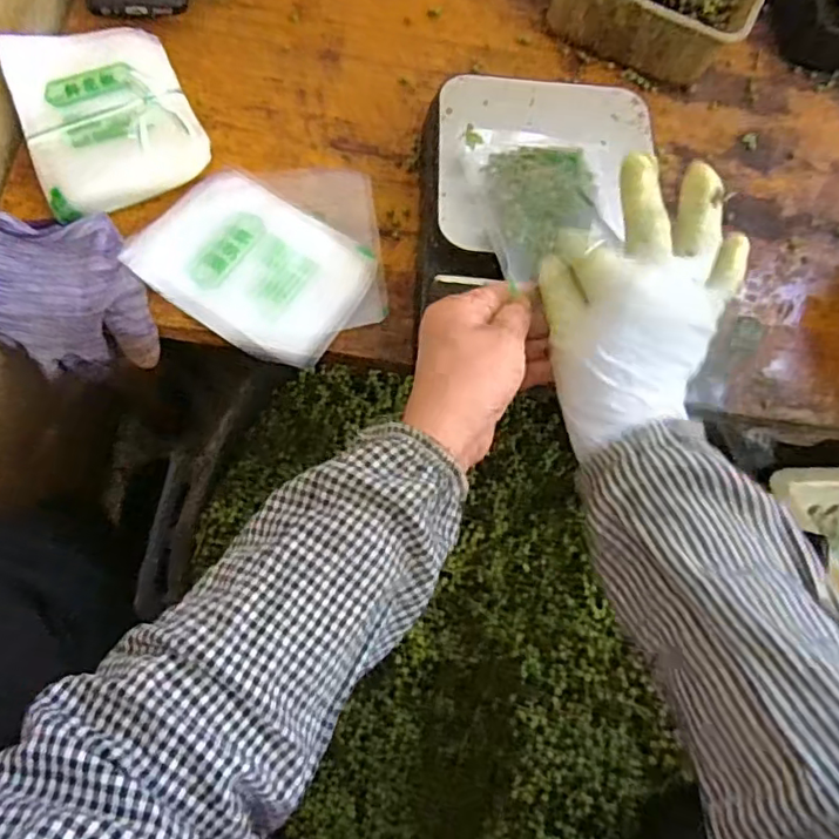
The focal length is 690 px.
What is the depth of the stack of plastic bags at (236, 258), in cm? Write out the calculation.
Edges: (121, 261), (378, 261)
Physical span: about 17.3 cm
Span in the image = 378 - 121 = 257 px
Depth = focal length * physical span / span in the image = 690 * 17.3 / 257 = 46.4 cm
